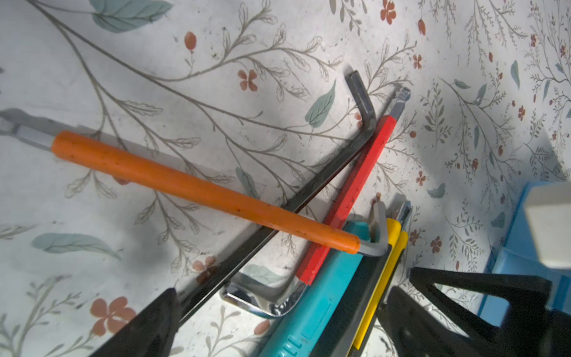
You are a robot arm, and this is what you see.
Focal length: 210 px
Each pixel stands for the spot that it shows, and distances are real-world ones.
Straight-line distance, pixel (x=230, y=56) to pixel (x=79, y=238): 11 cm.
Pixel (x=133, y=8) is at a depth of 10 cm.
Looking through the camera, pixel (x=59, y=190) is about 9 cm away.
